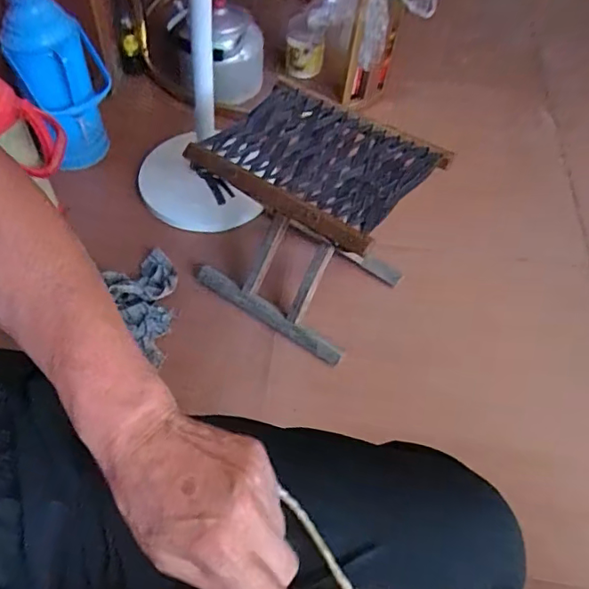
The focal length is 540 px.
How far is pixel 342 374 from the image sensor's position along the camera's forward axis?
0.950 m

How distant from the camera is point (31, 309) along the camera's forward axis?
1.105 ft

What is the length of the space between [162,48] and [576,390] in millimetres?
1169

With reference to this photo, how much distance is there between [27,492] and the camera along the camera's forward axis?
1.147 feet

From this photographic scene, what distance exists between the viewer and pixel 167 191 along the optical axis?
3.657 feet

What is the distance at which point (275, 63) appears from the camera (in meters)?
1.440

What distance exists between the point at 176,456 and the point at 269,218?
2.815ft

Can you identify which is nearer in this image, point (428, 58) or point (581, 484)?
point (581, 484)

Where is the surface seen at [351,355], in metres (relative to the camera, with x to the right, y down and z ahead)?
(0.101, 0.111, 0.983)

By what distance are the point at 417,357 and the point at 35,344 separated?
2.562 feet

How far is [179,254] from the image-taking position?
1.070 meters

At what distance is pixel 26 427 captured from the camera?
1.235 ft

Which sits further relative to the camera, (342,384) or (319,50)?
(319,50)

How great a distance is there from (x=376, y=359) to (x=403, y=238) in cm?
28.9

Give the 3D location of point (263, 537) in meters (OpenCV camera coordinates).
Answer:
(-0.018, 0.139, 0.300)

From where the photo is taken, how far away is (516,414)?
901mm

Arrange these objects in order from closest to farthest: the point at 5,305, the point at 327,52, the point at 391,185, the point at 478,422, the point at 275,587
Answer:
the point at 275,587 → the point at 5,305 → the point at 391,185 → the point at 478,422 → the point at 327,52

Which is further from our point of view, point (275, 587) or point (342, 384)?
point (342, 384)

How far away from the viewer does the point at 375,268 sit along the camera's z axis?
1.047m

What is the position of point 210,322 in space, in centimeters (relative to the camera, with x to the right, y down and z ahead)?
(-15.6, 5.2, 97.5)

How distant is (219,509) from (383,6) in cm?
116.9

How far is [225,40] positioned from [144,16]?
0.275m

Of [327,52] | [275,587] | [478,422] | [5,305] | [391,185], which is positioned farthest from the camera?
[327,52]
